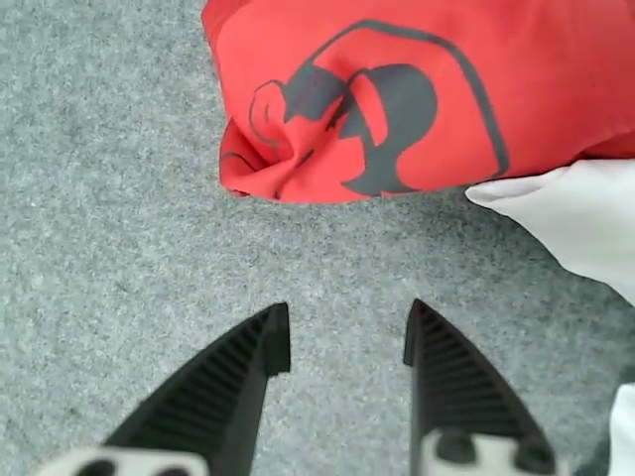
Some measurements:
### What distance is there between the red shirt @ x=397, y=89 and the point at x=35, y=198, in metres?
It's about 0.221 metres.

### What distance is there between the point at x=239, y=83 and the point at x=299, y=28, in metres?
It's about 0.035 metres.

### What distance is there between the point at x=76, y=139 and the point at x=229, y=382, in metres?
It's about 0.220 metres.

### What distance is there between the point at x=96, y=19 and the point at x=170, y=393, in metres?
It's about 0.245 metres.

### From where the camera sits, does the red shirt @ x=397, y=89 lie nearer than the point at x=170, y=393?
no

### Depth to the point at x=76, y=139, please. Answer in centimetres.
About 25.9 centimetres from the camera.

